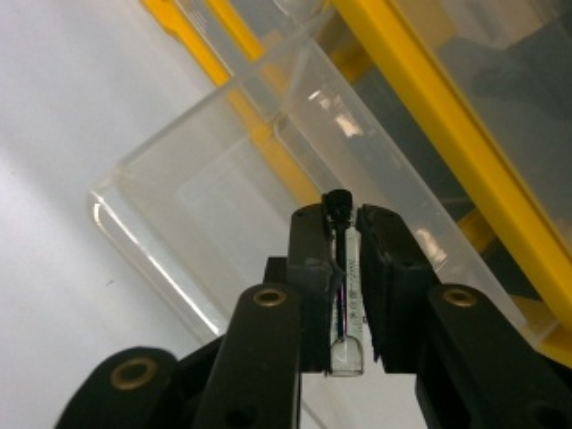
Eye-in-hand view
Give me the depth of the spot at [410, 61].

4.2 inches

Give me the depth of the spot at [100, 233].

11.3 inches

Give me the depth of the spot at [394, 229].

3.5 inches

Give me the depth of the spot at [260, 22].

7.1 inches

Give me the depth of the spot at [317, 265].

3.1 inches

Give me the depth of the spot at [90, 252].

11.3 inches

